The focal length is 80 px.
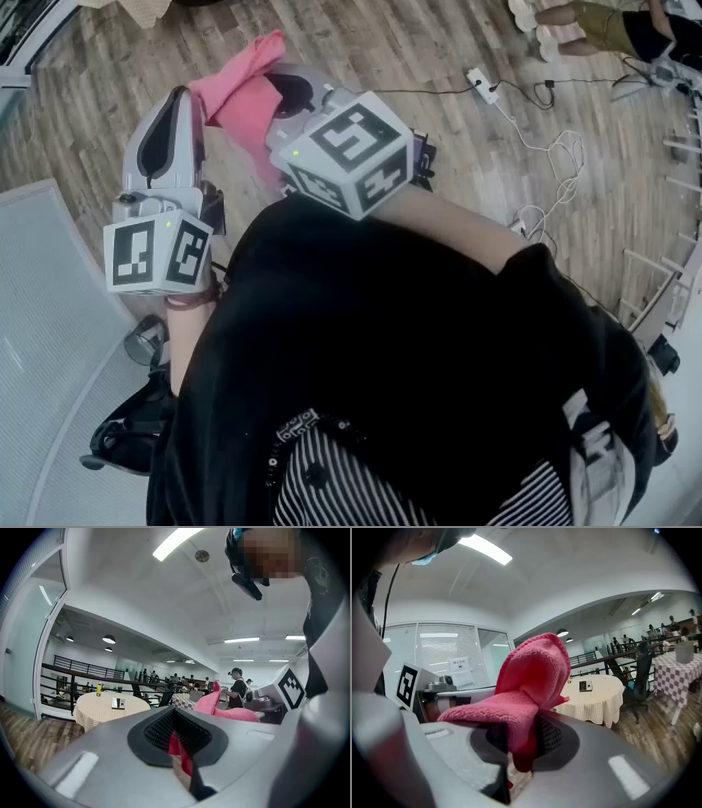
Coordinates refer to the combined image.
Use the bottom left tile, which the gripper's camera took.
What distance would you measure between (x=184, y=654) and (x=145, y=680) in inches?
229.73

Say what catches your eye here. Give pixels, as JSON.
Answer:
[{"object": "cloth", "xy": [232, 714]}]

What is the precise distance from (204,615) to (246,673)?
6309 millimetres

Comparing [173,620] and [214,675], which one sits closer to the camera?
[173,620]

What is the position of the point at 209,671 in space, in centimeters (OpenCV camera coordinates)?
(330.8, 44.9, 750.3)

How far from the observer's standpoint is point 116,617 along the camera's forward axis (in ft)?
5.135

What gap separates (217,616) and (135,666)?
27.772ft

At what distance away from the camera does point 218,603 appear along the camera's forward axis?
95.23 inches

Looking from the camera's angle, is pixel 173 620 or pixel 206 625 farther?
pixel 206 625

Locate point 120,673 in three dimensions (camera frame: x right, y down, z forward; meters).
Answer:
(-5.385, 0.625, 7.234)

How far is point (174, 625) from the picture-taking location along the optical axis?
10.106 feet

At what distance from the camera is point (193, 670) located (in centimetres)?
826.0

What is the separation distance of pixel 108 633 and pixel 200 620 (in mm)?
6490

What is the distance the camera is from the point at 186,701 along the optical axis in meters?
2.061

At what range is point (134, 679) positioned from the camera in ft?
27.780

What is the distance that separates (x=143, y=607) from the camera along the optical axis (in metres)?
2.091

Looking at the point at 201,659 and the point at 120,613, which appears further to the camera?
the point at 201,659

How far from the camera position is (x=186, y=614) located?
3.369 metres
